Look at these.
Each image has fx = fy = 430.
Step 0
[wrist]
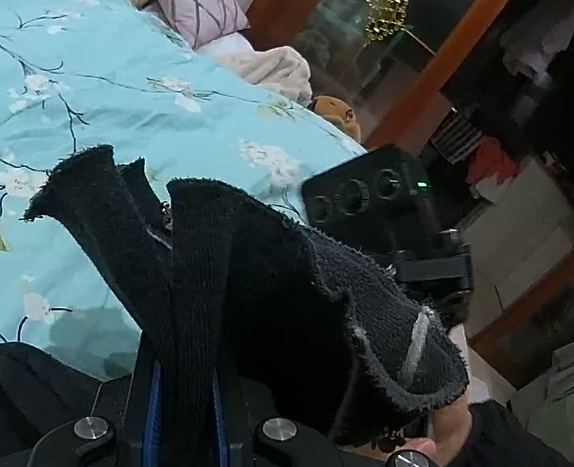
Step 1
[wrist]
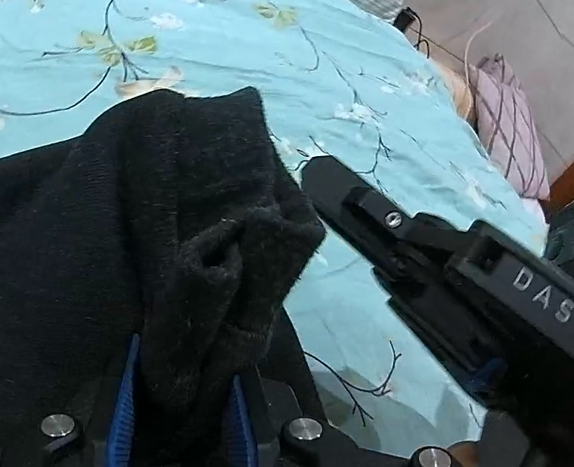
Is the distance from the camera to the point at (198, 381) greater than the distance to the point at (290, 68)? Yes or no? no
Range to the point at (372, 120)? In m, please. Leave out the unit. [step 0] 2.54
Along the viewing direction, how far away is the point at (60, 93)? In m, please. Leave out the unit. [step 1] 0.25
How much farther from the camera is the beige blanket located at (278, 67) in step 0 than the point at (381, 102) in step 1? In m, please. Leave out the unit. 0.97
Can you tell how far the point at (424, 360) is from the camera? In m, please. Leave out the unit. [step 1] 0.26
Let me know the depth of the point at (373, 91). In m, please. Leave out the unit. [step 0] 2.48
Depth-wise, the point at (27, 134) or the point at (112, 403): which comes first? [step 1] point at (112, 403)
